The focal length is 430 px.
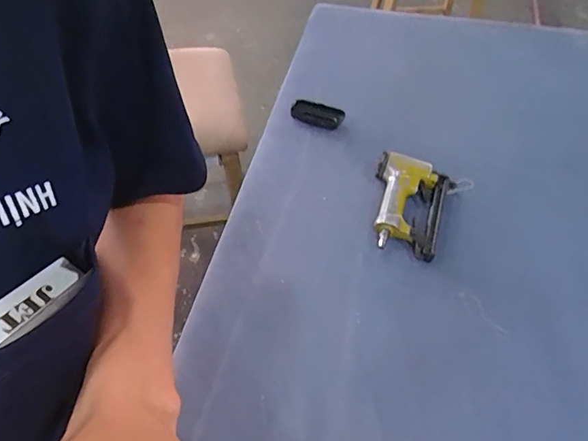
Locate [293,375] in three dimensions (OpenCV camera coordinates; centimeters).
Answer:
(-0.1, 20.9, 58.6)

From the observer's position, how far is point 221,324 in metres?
0.63

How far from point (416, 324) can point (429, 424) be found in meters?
0.14

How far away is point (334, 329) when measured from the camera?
0.63m

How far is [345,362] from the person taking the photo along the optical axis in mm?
600

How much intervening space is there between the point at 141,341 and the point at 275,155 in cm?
62.1

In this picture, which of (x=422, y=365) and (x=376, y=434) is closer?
(x=376, y=434)

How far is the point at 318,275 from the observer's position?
67.9 centimetres

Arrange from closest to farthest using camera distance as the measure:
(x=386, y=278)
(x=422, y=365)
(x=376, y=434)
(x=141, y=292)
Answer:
(x=141, y=292)
(x=376, y=434)
(x=422, y=365)
(x=386, y=278)

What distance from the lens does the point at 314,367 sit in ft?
1.95

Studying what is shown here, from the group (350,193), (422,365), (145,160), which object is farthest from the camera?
(350,193)

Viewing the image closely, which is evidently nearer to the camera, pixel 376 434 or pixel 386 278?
pixel 376 434

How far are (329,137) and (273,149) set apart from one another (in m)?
0.12

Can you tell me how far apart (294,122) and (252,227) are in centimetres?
29.1

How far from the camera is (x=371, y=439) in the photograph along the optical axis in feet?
1.77

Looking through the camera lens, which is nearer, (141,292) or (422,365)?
(141,292)

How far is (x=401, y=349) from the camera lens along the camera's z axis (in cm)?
62.4

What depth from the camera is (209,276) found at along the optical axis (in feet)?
2.23

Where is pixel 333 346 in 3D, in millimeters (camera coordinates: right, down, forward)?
(54, 176, 614)

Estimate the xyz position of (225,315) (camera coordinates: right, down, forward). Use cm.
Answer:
(-10.2, 14.1, 63.8)

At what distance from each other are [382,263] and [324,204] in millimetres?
144

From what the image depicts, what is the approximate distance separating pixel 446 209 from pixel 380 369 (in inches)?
14.63

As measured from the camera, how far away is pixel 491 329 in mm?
645
